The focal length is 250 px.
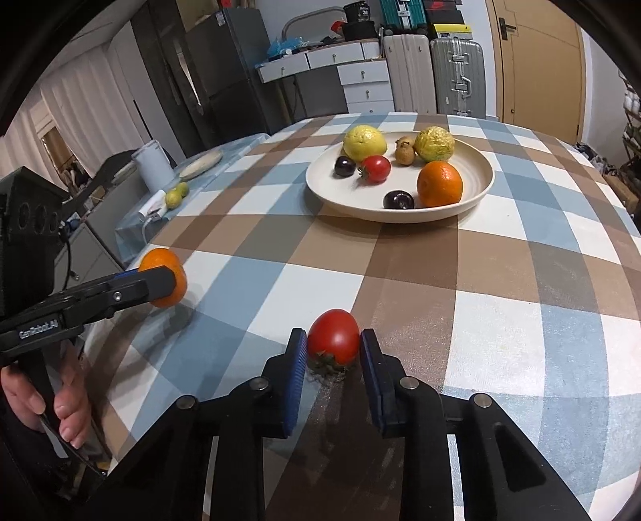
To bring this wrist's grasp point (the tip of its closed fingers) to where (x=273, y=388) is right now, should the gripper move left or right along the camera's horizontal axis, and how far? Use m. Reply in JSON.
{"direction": "left", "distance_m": 0.022}

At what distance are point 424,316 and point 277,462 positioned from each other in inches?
4.87

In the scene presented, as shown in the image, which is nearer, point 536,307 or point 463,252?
point 536,307

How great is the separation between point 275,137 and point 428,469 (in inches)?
23.94

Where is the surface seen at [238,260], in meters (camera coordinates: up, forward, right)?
(0.016, 0.220, -0.088)

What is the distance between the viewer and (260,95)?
1589 mm

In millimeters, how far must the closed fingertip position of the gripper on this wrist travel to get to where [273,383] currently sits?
52

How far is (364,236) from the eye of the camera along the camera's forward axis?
0.667ft

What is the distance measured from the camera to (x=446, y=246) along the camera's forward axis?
176 mm

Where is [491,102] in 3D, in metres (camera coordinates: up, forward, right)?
(1.536, 1.402, 1.408)

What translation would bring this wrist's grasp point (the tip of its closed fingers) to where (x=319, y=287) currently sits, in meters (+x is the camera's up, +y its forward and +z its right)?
(0.029, 0.048, -0.010)

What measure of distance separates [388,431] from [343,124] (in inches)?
21.15

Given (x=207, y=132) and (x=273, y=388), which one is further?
(x=207, y=132)

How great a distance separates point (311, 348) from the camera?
0.389ft

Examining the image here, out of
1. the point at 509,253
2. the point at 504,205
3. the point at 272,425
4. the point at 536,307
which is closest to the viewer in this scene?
the point at 272,425

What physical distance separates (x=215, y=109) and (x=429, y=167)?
2.499m

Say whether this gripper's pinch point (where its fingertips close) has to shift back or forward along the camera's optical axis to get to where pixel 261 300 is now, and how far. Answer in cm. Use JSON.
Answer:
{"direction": "forward", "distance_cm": 5.3}

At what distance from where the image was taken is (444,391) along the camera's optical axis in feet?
0.367

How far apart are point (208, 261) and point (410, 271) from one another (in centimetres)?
19.6

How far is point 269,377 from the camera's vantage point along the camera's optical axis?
0.086m

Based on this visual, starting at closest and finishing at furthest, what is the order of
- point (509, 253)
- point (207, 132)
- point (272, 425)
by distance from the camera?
point (272, 425) → point (509, 253) → point (207, 132)

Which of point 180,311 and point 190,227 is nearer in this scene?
point 180,311

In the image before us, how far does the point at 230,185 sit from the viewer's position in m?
0.357

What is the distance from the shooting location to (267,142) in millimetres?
477

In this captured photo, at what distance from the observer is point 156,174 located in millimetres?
812

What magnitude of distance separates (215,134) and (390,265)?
2.714 metres

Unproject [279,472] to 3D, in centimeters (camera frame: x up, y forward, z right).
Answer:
(-10.6, 10.0, -2.9)
